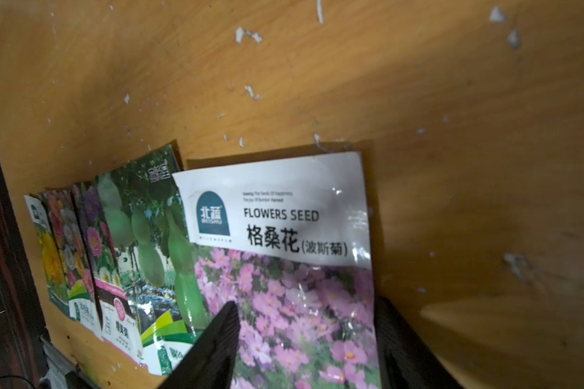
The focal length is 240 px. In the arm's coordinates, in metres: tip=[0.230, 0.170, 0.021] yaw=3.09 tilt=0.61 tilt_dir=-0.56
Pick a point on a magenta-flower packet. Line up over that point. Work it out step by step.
Magenta-flower packet: pixel (276, 216)
Going straight down, the gripper lands at: (316, 294)
Offset right in the image ≈ -0.023 m
Offset up in the image ≈ 0.030 m
Image right, in the arm's axes = (cos(yaw), sin(yaw)) = (cos(3.09), sin(3.09)) = (-0.999, 0.052)
Image up, in the arm's axes = (-sin(yaw), cos(yaw)) = (-0.052, -0.999)
Move = offset right × image right + offset up × image up = -0.023 × (-0.999, 0.052) + 0.030 × (-0.052, -0.999) = (0.021, -0.031) m
Target = tip + move = (0.230, 0.170) + (0.021, -0.031) = (0.251, 0.139) m
Length of the move = √(0.021² + (-0.031)²) = 0.037 m
Lined up before the move (within 0.02 m)? 0.037 ≥ 0.02, so no
